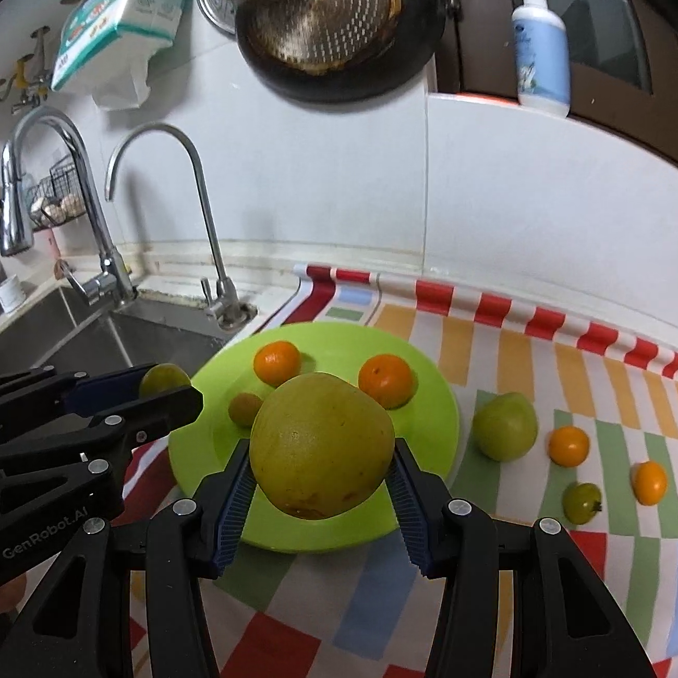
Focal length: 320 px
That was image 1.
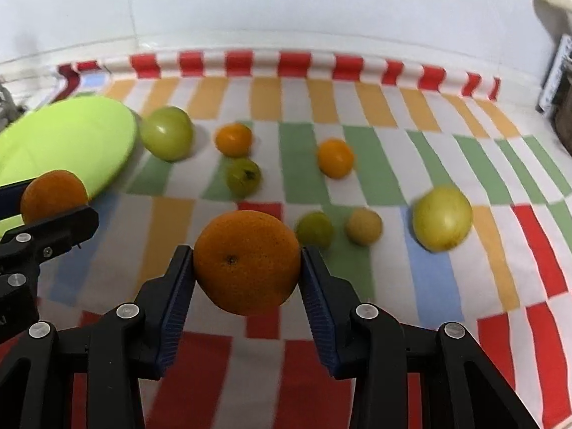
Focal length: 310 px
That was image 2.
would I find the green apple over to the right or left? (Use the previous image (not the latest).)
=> Right.
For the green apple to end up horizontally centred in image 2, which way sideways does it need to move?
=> Right.
